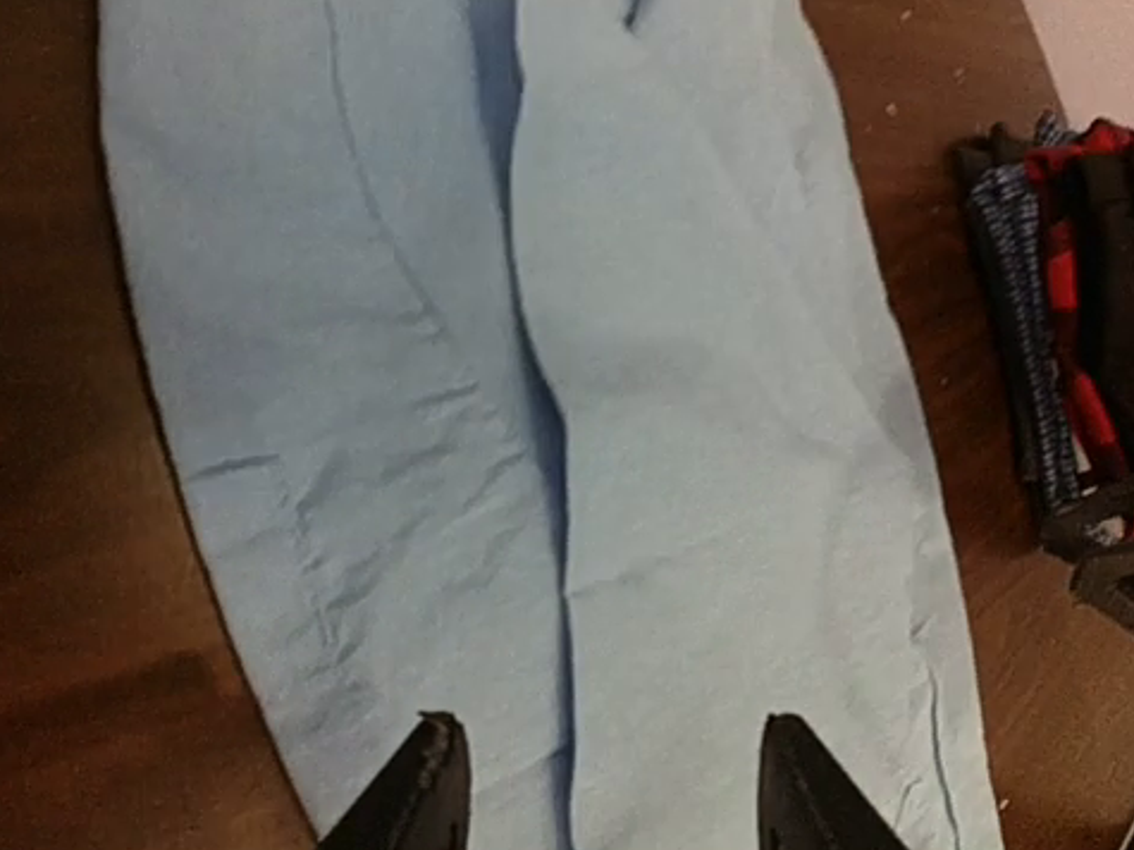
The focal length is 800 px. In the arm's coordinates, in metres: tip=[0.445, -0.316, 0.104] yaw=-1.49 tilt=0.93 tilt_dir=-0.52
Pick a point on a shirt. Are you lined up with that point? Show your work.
Shirt: at (540, 337)
Where the gripper would land, going straight down: (375, 674)
Gap right in the image ~ 0.035 m
Gap up in the image ~ 0.080 m
Image right, in the arm's axes = (cos(yaw), sin(yaw)) = (cos(-1.49), sin(-1.49)) = (0.081, -0.997)
Image up, in the arm's axes = (-sin(yaw), cos(yaw)) = (0.997, 0.081)
Move = gap right * image right + gap up * image up = 0.035 * (0.081, -0.997) + 0.080 * (0.997, 0.081) = (0.083, -0.028) m
Goal = tip + move = (0.445, -0.316) + (0.083, -0.028) = (0.528, -0.344) m
Length of the move = sqrt(0.083**2 + (-0.028)**2) = 0.088 m
Lined up (within 0.02 m)? 0.088 >= 0.02, so no
